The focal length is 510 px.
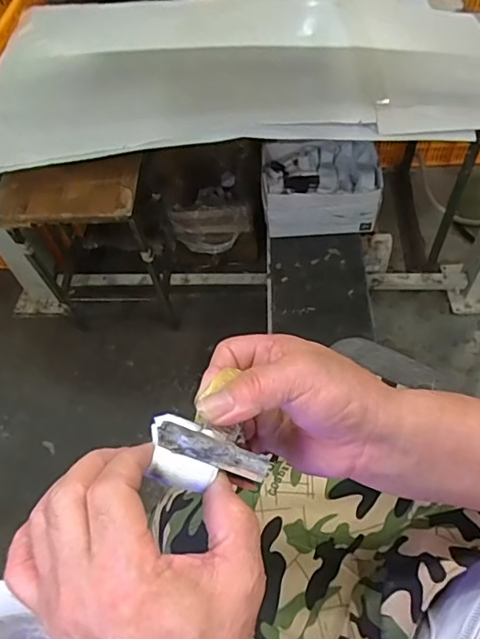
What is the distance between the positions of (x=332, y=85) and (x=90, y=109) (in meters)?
0.588

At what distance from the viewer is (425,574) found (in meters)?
0.367

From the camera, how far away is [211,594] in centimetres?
23.5

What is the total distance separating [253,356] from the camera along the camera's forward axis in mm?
341

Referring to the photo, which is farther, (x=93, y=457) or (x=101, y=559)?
(x=93, y=457)

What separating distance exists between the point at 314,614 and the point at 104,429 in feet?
3.816

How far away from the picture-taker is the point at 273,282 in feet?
4.492

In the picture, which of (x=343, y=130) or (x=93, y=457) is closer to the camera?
(x=93, y=457)

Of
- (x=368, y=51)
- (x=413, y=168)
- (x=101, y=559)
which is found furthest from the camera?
(x=413, y=168)

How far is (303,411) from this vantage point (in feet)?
0.962

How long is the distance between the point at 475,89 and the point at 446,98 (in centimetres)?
5.8

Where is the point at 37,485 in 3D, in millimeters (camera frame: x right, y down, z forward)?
(-576, 471, 1457)

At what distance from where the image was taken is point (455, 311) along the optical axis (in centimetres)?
159.4

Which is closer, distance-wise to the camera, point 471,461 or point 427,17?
point 471,461

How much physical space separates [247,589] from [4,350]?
1568 millimetres

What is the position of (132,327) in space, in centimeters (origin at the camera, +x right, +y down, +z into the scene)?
(-35.3, 2.5, 168.9)

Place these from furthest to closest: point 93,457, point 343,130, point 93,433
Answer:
point 93,433 → point 343,130 → point 93,457

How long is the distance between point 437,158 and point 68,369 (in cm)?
147.0

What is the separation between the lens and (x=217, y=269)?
1.707 m

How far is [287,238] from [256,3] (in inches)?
23.88

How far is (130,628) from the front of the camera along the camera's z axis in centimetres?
21.6

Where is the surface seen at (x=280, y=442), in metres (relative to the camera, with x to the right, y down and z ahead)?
(0.027, 0.083, 0.346)

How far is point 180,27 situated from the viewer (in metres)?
1.436
